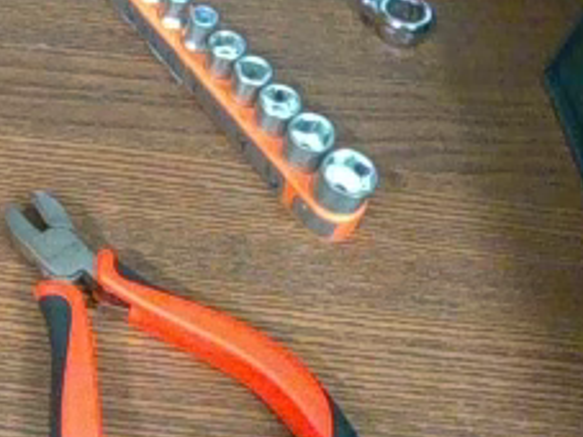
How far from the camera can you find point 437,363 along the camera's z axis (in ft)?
0.774

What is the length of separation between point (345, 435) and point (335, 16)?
160mm

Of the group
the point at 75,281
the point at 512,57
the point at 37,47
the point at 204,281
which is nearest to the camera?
the point at 75,281

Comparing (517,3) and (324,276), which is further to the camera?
(517,3)

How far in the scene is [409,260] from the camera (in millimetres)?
253

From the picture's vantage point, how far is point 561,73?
30.9cm

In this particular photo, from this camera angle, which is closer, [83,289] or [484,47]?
[83,289]

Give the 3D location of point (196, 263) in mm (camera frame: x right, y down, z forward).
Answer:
(-27, 13, 233)

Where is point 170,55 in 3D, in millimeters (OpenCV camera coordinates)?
(-39, -52, 265)

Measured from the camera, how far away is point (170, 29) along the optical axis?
264 millimetres

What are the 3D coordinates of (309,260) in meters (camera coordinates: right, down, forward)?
(0.004, 0.012, 0.244)

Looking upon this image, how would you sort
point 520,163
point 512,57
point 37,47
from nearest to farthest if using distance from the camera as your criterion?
point 37,47, point 520,163, point 512,57

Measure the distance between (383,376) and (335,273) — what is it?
3.2 centimetres

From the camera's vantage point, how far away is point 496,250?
0.865 feet

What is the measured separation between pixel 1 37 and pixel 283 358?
141 millimetres

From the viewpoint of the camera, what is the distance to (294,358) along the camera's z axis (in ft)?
0.687

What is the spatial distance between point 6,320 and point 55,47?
0.328 feet

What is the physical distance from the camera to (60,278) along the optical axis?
207 millimetres

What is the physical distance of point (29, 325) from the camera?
20.8 centimetres

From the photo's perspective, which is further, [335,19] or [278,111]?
[335,19]

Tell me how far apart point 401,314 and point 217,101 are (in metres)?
0.083

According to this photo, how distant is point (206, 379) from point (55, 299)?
4.4 centimetres

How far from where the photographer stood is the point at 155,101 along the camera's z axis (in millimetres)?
262
